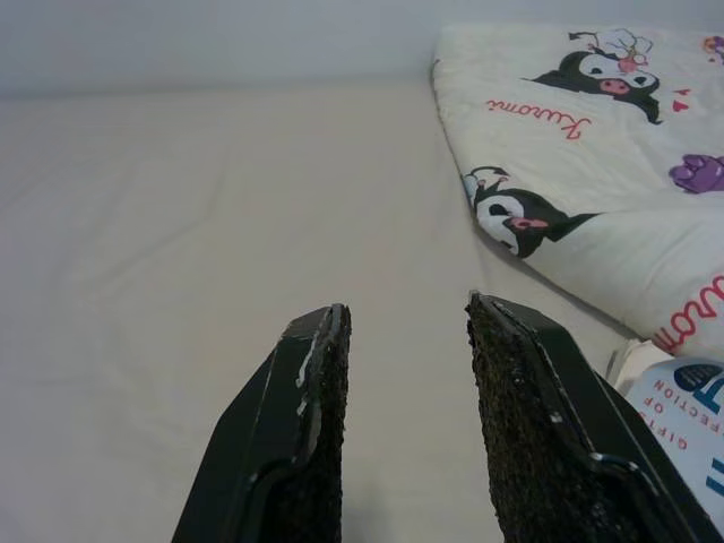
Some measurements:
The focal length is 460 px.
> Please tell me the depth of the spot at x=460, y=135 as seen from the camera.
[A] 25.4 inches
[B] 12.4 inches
A
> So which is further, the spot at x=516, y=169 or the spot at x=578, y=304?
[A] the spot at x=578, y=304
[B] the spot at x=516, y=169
B
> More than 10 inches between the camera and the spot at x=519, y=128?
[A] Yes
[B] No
A
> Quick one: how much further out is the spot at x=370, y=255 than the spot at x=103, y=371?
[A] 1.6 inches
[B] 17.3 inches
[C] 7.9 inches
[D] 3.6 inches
D
